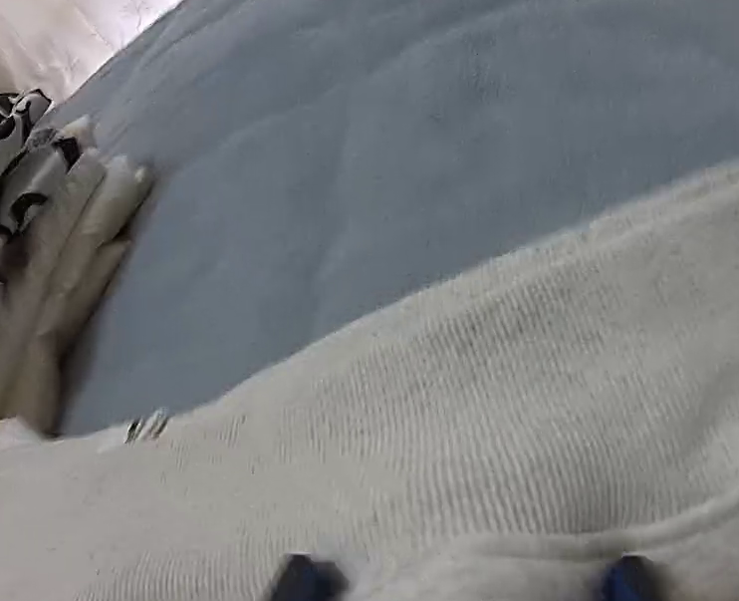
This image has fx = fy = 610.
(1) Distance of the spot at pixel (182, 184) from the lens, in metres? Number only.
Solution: 0.44
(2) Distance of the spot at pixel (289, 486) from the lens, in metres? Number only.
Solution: 0.14
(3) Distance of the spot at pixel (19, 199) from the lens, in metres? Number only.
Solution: 0.36
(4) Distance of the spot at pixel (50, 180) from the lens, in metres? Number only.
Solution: 0.38
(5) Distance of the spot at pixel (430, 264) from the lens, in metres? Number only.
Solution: 0.23
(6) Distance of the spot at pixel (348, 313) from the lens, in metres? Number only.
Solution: 0.24
